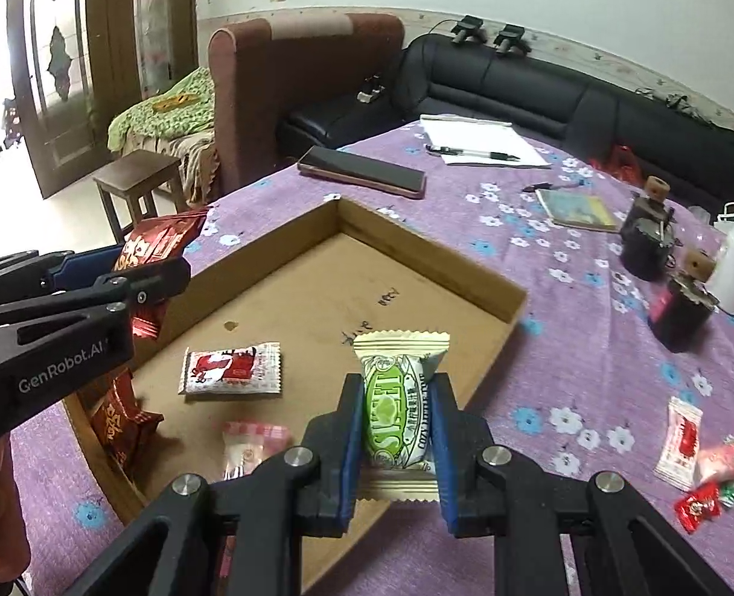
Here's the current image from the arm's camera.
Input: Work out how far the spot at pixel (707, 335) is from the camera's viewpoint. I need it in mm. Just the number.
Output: 275
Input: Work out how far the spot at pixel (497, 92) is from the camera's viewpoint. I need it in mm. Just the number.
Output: 1245
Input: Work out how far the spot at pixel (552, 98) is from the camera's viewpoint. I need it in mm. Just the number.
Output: 1133
